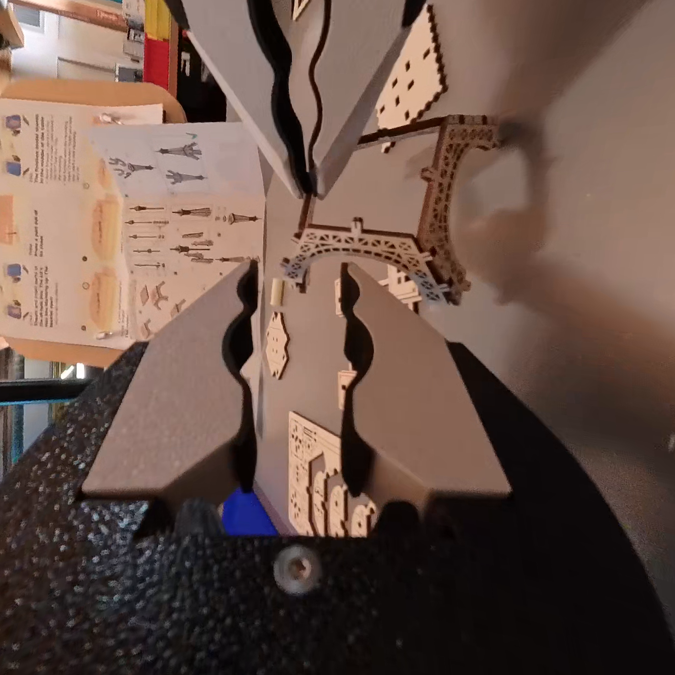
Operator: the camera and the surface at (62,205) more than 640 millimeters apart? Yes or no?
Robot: No
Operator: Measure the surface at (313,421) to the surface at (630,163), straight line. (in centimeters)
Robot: About 24 centimeters
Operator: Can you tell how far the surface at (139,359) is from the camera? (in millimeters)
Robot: About 86 millimeters
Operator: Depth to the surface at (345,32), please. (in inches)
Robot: About 4 inches
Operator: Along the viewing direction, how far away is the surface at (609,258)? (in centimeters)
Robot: About 11 centimeters
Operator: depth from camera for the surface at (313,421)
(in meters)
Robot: About 0.29 meters
